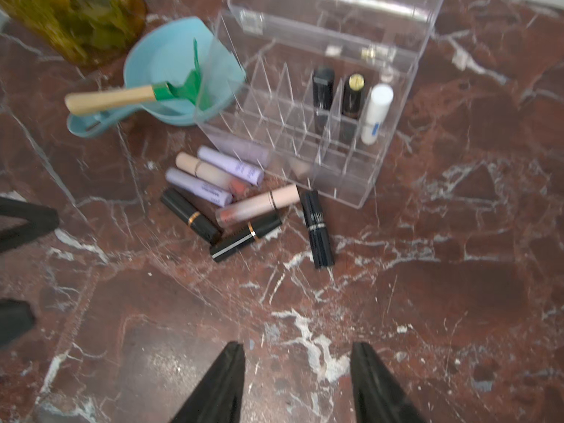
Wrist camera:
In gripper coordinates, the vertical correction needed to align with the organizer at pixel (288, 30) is 12.0 centimeters up.
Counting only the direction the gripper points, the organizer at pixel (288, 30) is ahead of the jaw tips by 20.0 centimeters.
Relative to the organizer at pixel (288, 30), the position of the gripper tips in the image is lower.
